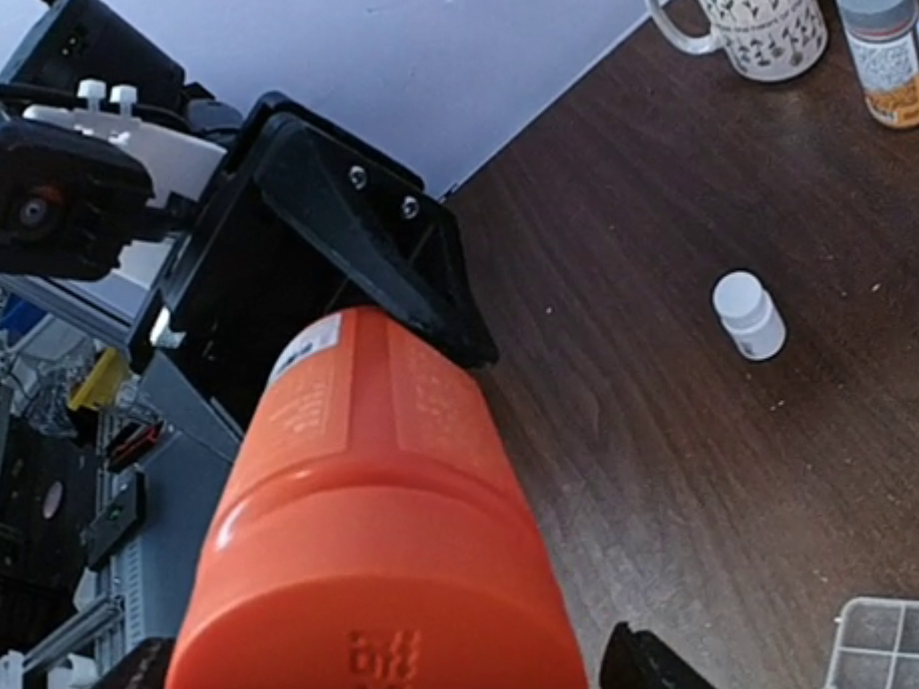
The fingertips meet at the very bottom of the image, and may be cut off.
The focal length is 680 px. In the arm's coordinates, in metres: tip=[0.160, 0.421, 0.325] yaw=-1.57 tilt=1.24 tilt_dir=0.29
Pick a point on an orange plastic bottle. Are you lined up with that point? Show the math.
Orange plastic bottle: at (379, 641)
Where the gripper would land if it went straight down: (397, 675)
Offset right in the picture ≈ 0.020 m (as if seen from straight overhead; perspective puts the point's pixel left of the landing spot)
Offset up in the picture ≈ -0.002 m
Picture right, in the arm's axes = (cos(yaw), sin(yaw)) = (cos(-1.57), sin(-1.57)) = (0.001, -1.000)
Picture up, in the arm's axes = (-sin(yaw), cos(yaw)) = (1.000, 0.001)
Move = offset right × picture right + offset up × picture up = 0.020 × (0.001, -1.000) + (-0.002) × (1.000, 0.001) = (-0.002, -0.020) m
New position = tip + move = (0.160, 0.421) + (-0.002, -0.020) = (0.158, 0.401) m
Distance to move = √((-0.002)² + (-0.020)²) = 0.02010 m
Lined up (within 0.02 m)? 0.02010 ≥ 0.02, so no
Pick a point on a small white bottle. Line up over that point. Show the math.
Small white bottle: at (743, 305)
Where the gripper would land if it went straight down: (397, 675)
Offset right in the picture ≈ 0.051 m
Offset up in the picture ≈ 0.206 m
Picture right, in the arm's axes = (cos(yaw), sin(yaw)) = (cos(-1.57), sin(-1.57)) = (0.001, -1.000)
Picture up, in the arm's axes = (-sin(yaw), cos(yaw)) = (1.000, 0.001)
Move = offset right × picture right + offset up × picture up = 0.051 × (0.001, -1.000) + 0.206 × (1.000, 0.001) = (0.206, -0.051) m
New position = tip + move = (0.160, 0.421) + (0.206, -0.051) = (0.366, 0.370) m
Distance to move = √(0.206² + (-0.051)²) = 0.212 m
Already lined up (within 0.02 m)? 0.212 ≥ 0.02, so no
